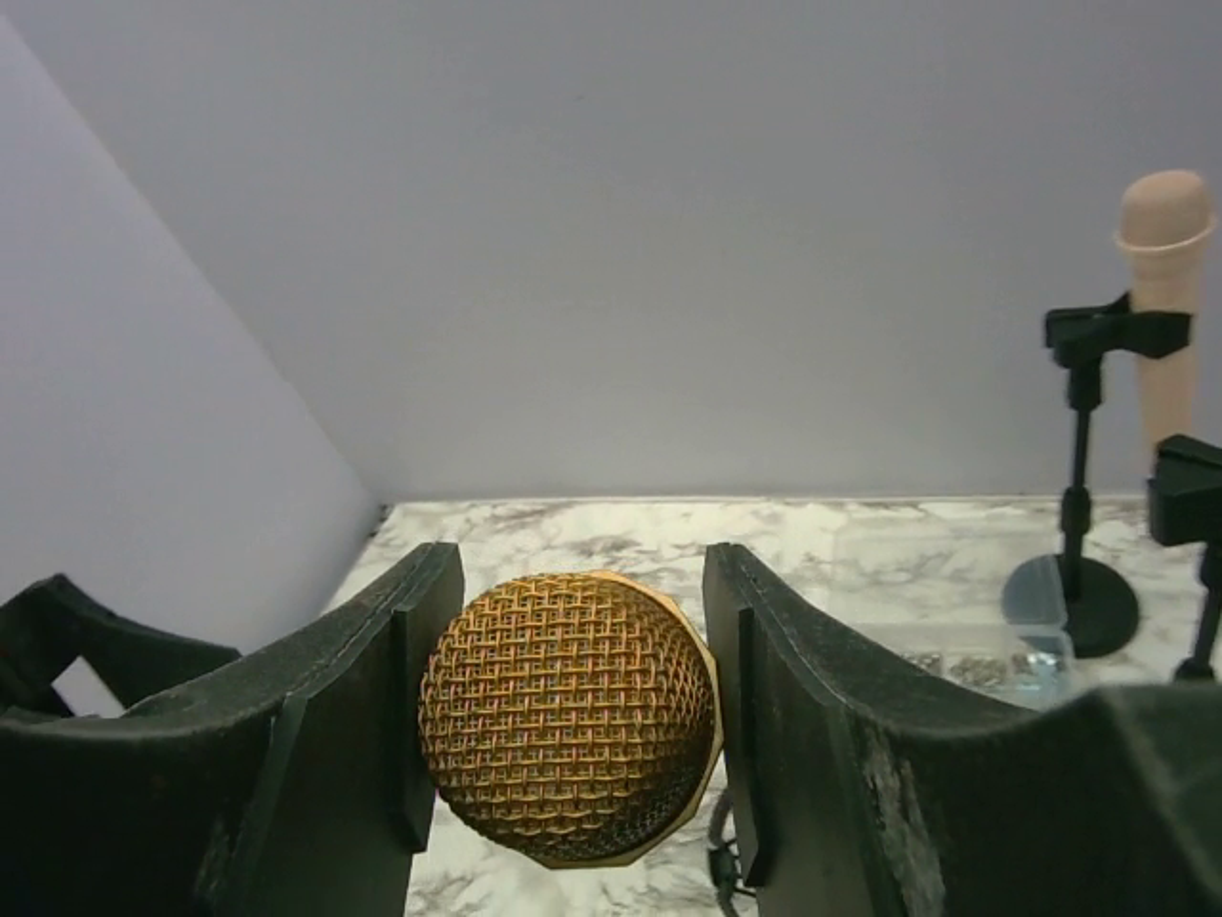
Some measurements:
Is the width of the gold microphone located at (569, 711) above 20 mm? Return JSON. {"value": true}
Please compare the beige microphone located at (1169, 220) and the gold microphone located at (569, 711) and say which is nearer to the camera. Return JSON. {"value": "gold microphone"}
